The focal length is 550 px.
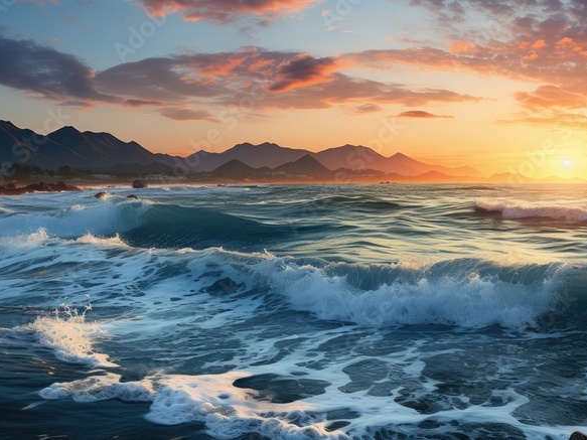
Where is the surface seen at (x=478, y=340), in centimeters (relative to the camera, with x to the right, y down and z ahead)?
(319, 208, 962)

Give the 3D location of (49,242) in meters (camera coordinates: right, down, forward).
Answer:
(-9.65, 0.88, 21.54)

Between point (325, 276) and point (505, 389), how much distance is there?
252 inches

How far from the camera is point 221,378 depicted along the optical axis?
7.50 m

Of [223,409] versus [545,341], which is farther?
[545,341]

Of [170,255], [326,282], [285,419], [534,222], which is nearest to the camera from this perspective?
[285,419]

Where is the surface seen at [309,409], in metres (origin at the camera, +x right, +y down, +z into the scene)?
(0.18, 2.21, 6.46)

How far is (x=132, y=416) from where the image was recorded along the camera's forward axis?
6.03 meters

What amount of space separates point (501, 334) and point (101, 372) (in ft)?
22.5

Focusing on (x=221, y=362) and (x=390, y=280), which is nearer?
(x=221, y=362)

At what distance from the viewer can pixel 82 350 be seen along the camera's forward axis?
844cm

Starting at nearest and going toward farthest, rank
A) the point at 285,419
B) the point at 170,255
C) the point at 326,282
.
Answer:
the point at 285,419
the point at 326,282
the point at 170,255

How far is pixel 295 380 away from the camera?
7614mm

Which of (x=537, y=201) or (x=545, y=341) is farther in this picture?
(x=537, y=201)

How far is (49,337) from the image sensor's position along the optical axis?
353 inches

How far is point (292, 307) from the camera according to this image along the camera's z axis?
488 inches

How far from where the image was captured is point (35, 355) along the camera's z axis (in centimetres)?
804

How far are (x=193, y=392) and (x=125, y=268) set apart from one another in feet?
34.2

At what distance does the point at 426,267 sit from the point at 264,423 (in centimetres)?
823

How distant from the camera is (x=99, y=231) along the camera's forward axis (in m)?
29.6

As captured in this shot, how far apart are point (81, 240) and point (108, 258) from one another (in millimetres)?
4997

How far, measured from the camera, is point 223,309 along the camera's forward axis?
40.1 ft

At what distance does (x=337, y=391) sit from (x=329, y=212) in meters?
31.9
